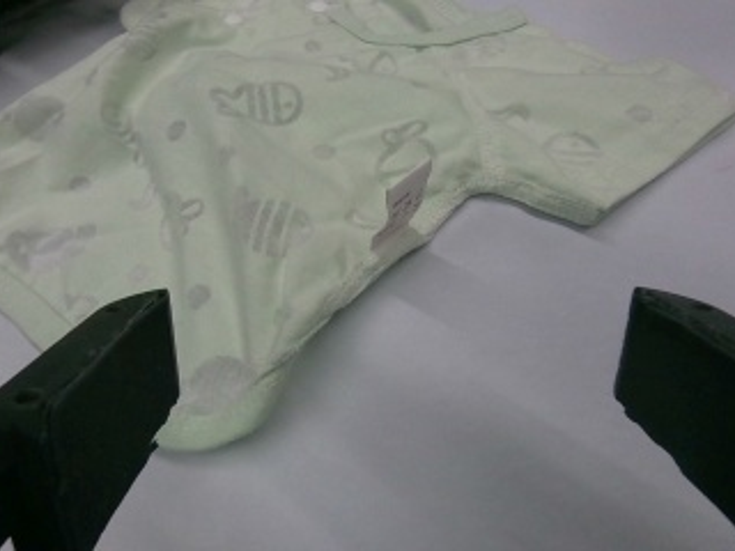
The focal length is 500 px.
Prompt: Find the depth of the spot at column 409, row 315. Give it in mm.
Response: approx. 152 millimeters

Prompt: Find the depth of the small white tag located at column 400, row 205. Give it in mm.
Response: approx. 145 millimeters

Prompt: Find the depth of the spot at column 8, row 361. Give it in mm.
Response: approx. 156 millimeters

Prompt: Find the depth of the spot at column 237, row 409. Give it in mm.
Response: approx. 129 millimeters

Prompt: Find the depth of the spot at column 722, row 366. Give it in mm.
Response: approx. 72 millimeters

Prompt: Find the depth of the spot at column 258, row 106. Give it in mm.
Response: approx. 185 millimeters

